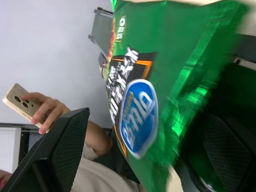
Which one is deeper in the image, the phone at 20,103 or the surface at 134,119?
The phone at 20,103.
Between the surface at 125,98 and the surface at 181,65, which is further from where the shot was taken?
The surface at 125,98.
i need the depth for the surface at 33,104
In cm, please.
35.2 cm.
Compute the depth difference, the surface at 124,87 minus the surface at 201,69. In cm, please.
6.5 cm.
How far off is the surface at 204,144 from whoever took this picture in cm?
8.8 cm.
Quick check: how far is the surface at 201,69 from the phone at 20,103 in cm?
35.9 cm.
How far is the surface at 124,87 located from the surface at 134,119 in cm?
3.2 cm.
